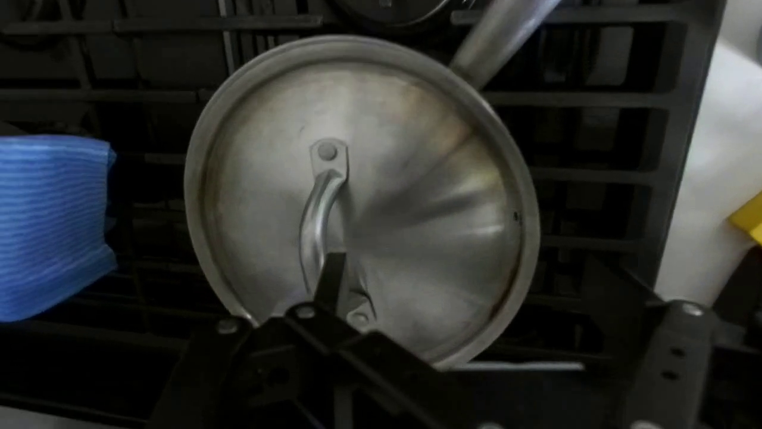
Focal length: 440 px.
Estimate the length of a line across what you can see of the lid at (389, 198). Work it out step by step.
Actual size ≈ 19.2 cm
Opposite edges: (189, 152), (538, 232)
Size in the image = √((538 − 189)² + (232 − 152)²) = 358 px
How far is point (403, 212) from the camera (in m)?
0.22
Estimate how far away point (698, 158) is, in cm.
31.7
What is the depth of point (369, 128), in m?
0.21
